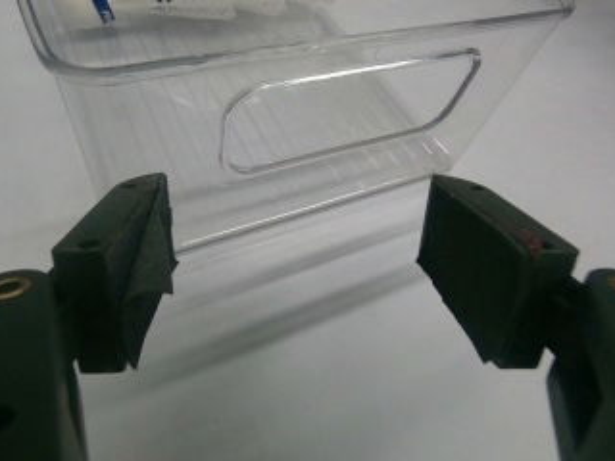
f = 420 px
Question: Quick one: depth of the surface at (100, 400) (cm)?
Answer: 11.4 cm

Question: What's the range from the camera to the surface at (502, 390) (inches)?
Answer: 5.7 in

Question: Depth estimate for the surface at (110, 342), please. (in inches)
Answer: 2.9 in

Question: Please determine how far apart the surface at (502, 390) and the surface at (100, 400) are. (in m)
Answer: 0.128 m

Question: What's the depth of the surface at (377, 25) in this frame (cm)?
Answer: 26.2 cm

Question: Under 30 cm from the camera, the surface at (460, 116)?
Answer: yes

